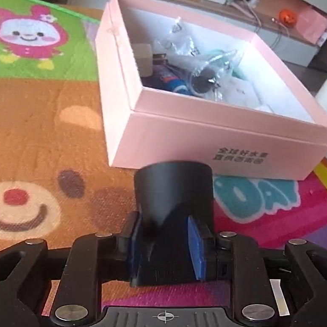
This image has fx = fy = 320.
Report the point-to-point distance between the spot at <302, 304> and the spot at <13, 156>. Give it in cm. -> 19.5 centimeters.
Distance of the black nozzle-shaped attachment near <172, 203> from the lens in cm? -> 15.9 centimeters.
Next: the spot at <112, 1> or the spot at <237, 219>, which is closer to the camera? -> The spot at <237, 219>.
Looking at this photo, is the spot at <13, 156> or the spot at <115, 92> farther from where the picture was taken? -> The spot at <115, 92>.
